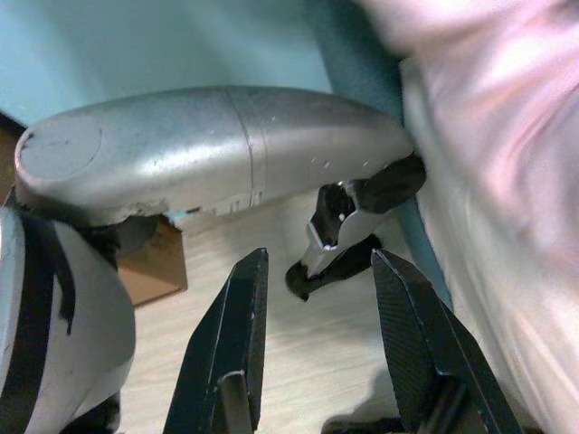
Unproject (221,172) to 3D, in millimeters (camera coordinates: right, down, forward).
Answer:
(-45, -28, 244)

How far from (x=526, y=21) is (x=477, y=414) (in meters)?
0.170

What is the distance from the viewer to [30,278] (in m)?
0.153

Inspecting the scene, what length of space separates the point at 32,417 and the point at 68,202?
0.400 feet

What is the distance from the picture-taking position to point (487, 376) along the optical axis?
6.8 centimetres

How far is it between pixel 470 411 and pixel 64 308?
0.546ft

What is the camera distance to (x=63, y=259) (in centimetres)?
18.2

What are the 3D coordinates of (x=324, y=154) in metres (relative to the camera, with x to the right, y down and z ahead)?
(0.026, -0.045, 0.278)

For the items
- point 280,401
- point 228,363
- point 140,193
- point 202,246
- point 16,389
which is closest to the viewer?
point 228,363

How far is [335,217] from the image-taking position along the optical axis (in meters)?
0.444

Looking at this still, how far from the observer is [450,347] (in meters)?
0.071

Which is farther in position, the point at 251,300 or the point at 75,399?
the point at 75,399

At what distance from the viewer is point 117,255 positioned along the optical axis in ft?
0.879

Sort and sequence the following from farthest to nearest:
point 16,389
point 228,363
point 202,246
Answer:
1. point 202,246
2. point 16,389
3. point 228,363

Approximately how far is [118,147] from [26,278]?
98 millimetres

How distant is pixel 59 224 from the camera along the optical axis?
200 millimetres

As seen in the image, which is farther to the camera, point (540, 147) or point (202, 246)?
point (202, 246)

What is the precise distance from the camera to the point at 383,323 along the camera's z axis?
10.0 cm

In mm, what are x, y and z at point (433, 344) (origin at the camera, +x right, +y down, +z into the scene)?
(28, 25, 72)

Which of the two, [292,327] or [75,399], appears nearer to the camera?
[75,399]

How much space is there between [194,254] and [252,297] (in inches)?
39.71

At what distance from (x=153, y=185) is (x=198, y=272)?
0.831 metres

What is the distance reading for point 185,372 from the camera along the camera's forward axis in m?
0.068
